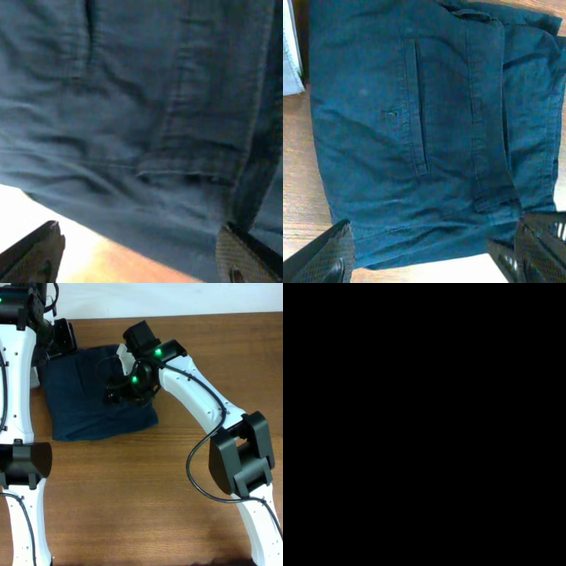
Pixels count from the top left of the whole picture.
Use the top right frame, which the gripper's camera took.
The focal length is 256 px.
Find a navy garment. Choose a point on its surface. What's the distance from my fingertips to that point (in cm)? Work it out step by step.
Where the fingertips would meet: at (433, 232), depth ≈ 9.5 cm
Navy garment: at (420, 118), depth ≈ 27.2 cm
Forward = object depth - fingertip depth = 27.2 - 9.5 = 17.7 cm
Right of the fingertips ≈ -1.5 cm
Down from the fingertips ≈ -5.9 cm
Distance = sqrt(forward^2 + right^2 + down^2) = sqrt(17.7^2 + (-1.5)^2 + (-5.9)^2) = 18.7 cm
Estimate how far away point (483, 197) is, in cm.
28.0
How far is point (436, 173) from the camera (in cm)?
27.2
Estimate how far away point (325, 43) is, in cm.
24.6
